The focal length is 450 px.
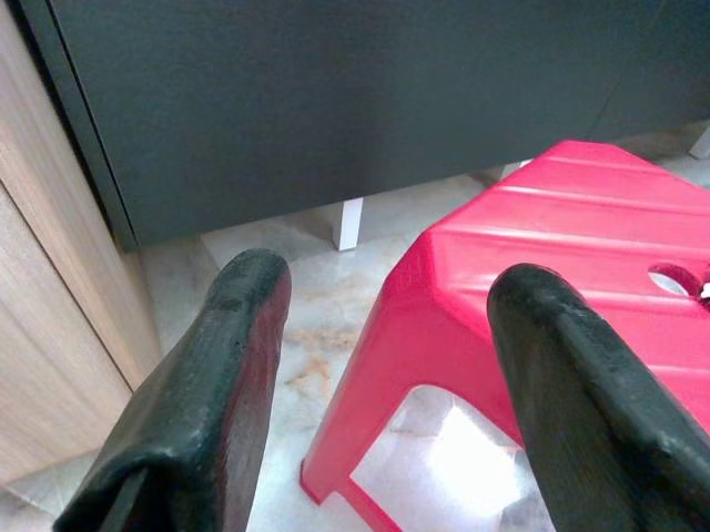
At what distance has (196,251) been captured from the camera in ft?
2.769

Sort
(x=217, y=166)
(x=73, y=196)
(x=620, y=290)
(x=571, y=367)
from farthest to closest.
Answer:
(x=217, y=166) → (x=73, y=196) → (x=620, y=290) → (x=571, y=367)

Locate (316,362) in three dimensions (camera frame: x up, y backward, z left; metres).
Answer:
(-0.157, -0.727, 0.064)

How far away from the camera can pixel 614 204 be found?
32.7cm

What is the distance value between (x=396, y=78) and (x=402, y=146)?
105mm

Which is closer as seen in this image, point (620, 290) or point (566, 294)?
point (566, 294)

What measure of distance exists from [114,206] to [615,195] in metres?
0.479

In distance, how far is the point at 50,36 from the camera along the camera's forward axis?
1.161ft

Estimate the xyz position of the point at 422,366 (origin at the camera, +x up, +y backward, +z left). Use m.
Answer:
(-0.065, -0.290, -0.042)

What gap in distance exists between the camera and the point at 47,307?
330 millimetres

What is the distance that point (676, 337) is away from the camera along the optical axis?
0.800 ft

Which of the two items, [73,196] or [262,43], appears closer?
[73,196]

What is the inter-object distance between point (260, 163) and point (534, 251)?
0.356 metres

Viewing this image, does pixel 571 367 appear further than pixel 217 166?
No

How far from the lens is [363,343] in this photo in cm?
34.1

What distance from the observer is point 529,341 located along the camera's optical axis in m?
0.082

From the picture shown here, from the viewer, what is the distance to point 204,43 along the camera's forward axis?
0.409 meters

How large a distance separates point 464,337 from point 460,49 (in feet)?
1.396

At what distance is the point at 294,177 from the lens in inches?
22.52

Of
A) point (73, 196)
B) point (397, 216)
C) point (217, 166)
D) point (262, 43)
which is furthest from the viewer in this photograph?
point (397, 216)

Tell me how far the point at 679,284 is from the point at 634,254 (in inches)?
1.35

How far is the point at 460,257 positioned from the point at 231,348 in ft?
0.727

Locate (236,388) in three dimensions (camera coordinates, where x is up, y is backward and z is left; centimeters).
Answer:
(-1.7, -6.1, 1.6)
